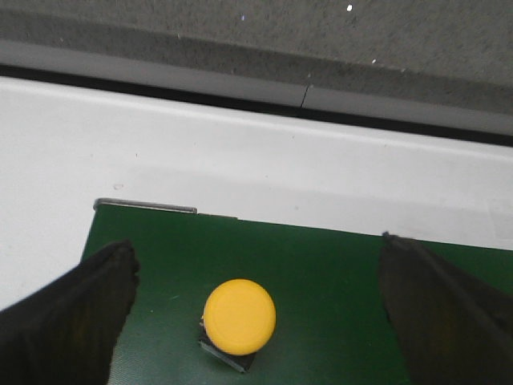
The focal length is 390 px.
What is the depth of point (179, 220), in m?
0.30
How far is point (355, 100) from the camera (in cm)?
43.9
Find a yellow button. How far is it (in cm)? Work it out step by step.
Location: (239, 314)
Edges: (239, 279), (239, 354)
Size in the image = 354 - 279 = 75 px
True size: about 3.8 cm
Distance from the camera = focal length * true size / size in the image = 390 * 3.8 / 75 = 19.8 cm
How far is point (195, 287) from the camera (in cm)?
28.2
